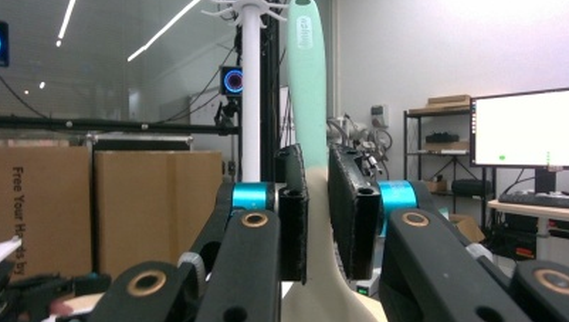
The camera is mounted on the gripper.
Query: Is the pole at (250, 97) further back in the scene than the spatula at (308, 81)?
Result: Yes.
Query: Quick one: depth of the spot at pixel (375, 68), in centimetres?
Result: 373.0
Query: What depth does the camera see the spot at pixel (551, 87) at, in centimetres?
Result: 253.3
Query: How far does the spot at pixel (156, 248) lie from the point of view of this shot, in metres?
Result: 1.880
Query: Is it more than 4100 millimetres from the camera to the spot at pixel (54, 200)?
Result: No.
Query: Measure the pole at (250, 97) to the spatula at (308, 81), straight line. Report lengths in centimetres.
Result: 20.7
